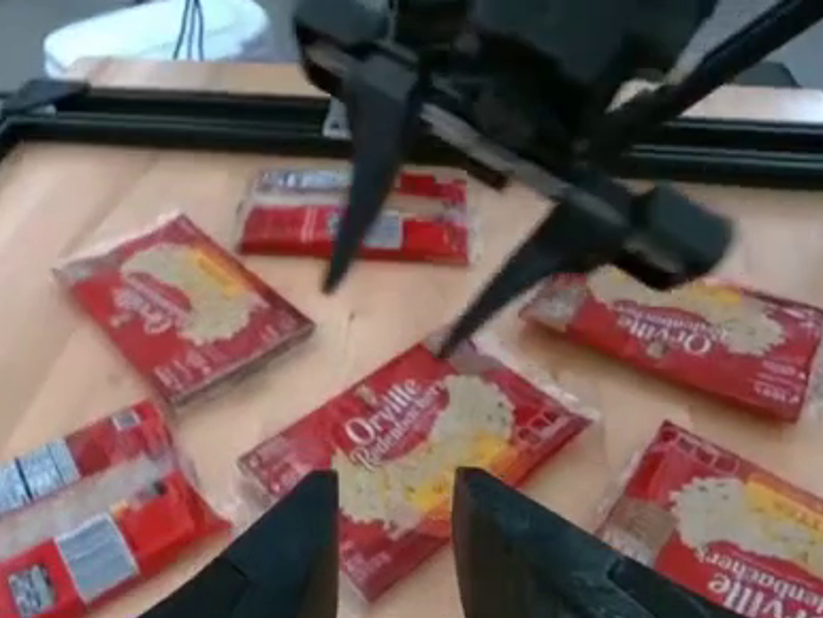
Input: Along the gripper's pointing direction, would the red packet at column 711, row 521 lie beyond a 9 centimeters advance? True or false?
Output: true
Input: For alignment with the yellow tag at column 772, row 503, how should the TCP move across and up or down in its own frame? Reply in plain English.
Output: The alignment correction needed for the yellow tag at column 772, row 503 in the gripper's own frame is 19.8 centimeters to the right and 10.7 centimeters down.
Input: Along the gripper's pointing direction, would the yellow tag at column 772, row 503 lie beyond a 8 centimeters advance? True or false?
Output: true
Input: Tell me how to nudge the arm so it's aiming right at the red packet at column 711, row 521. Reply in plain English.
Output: Pointing the fingers straight at the red packet at column 711, row 521 calls for a shift of 16.5 centimeters to the right and 11.2 centimeters down.
